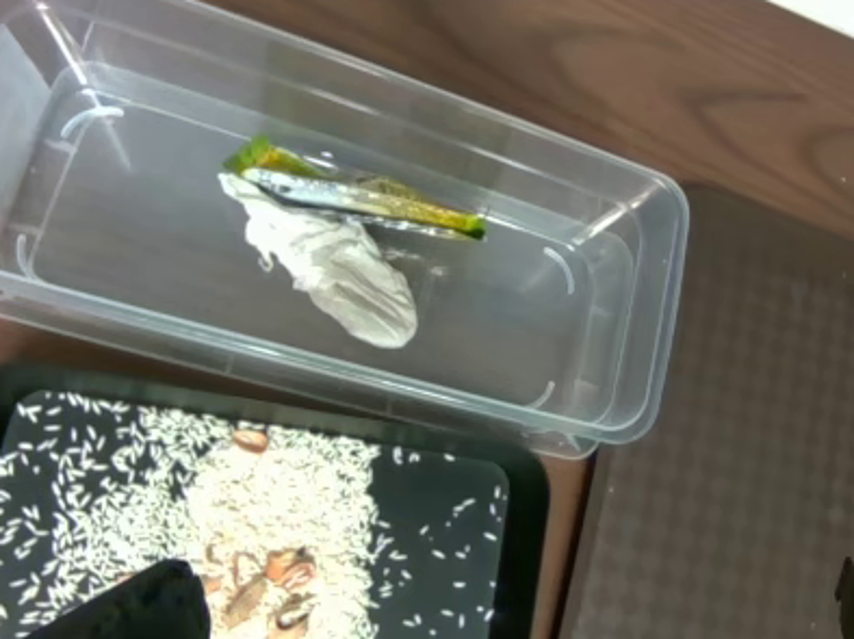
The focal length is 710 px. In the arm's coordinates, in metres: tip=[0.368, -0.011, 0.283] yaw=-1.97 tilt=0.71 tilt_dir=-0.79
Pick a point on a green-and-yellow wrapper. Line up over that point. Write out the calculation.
Green-and-yellow wrapper: pixel (358, 200)
Going straight down, the gripper lands at: (339, 510)
Gap right in the picture: about -0.002 m
Gap up in the picture: about 0.153 m
Picture right, in the arm's axes = (cos(yaw), sin(yaw)) = (cos(-1.97), sin(-1.97)) = (-0.389, -0.921)
Picture up, in the arm's axes = (-sin(yaw), cos(yaw)) = (0.921, -0.389)
Move = gap right * picture right + gap up * picture up = -0.002 * (-0.389, -0.921) + 0.153 * (0.921, -0.389) = (0.142, -0.058) m
Target = tip + move = (0.368, -0.011) + (0.142, -0.058) = (0.510, -0.069) m
Distance to move = sqrt(0.142^2 + (-0.058)^2) = 0.153 m
Already lined up (within 0.02 m)? 0.153 >= 0.02, so no
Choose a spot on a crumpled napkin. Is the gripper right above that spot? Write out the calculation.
Crumpled napkin: pixel (332, 276)
Going straight down, the gripper lands at: (339, 510)
Gap right in the picture: about -0.012 m
Gap up in the picture: about 0.118 m
Picture right, in the arm's axes = (cos(yaw), sin(yaw)) = (cos(-1.97), sin(-1.97)) = (-0.389, -0.921)
Picture up, in the arm's axes = (-sin(yaw), cos(yaw)) = (0.921, -0.389)
Move = gap right * picture right + gap up * picture up = -0.012 * (-0.389, -0.921) + 0.118 * (0.921, -0.389) = (0.113, -0.035) m
Target = tip + move = (0.368, -0.011) + (0.113, -0.035) = (0.481, -0.046) m
Distance to move = sqrt(0.113^2 + (-0.035)^2) = 0.118 m
Lined up (within 0.02 m)? 0.118 >= 0.02, so no
